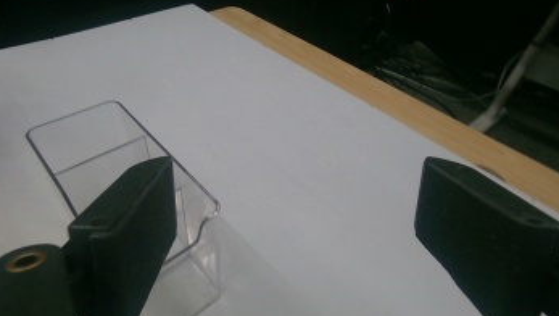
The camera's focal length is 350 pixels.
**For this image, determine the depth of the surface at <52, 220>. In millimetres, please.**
Around 280 mm.

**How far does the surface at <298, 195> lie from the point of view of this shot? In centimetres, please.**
Depth: 33.5 cm.

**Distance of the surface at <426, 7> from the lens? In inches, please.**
That's 79.3 in.

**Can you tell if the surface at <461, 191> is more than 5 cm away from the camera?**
Yep.

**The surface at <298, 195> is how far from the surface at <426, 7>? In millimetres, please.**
I get 2064 mm.

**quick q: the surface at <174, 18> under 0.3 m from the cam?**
Nope.

